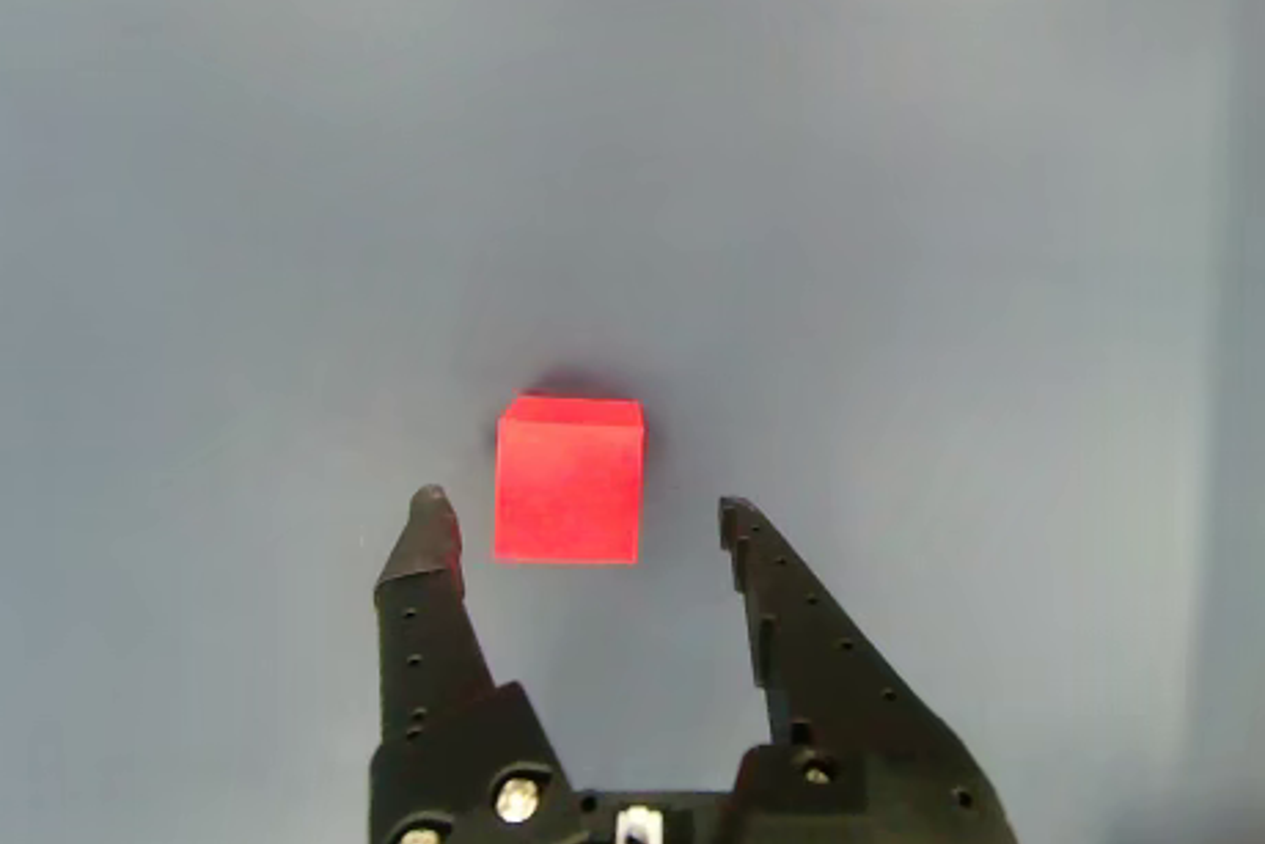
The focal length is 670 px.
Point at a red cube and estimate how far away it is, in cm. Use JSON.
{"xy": [570, 482], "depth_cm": 14.7}
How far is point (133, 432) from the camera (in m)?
0.169
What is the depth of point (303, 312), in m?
0.170
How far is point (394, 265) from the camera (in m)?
0.170
